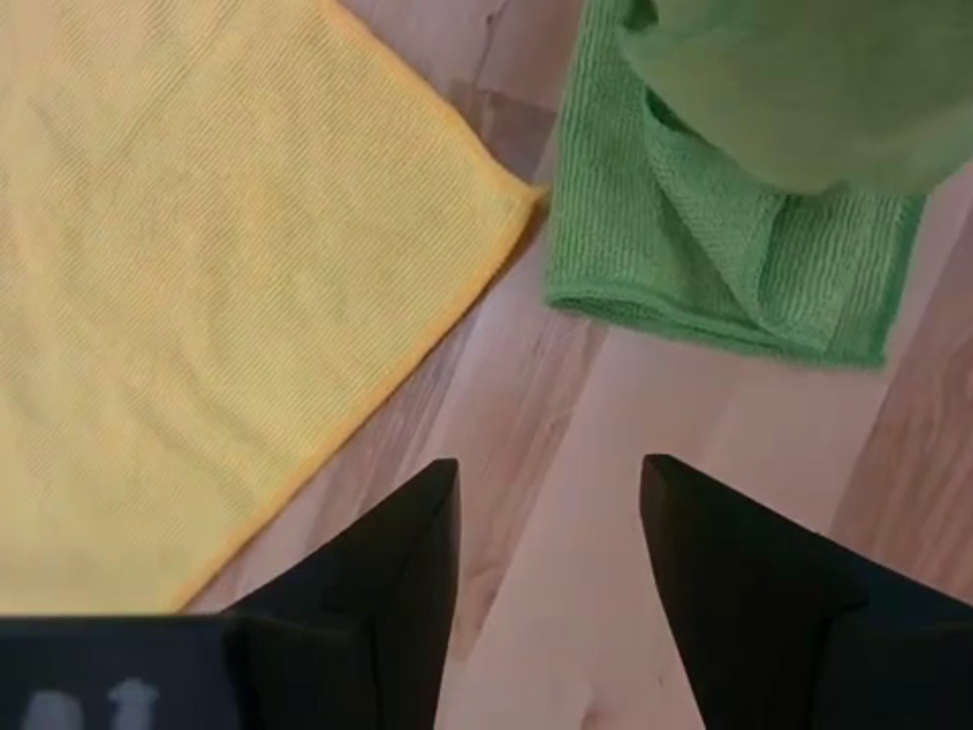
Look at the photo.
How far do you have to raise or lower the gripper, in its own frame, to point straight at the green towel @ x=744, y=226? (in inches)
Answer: 1.1 in up
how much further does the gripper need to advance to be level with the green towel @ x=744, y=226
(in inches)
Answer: 4.5 in
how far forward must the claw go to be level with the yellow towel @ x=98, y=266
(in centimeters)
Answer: 16.5 cm
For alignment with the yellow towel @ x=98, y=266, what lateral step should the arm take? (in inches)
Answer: 6.6 in left
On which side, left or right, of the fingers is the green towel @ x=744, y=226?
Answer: right
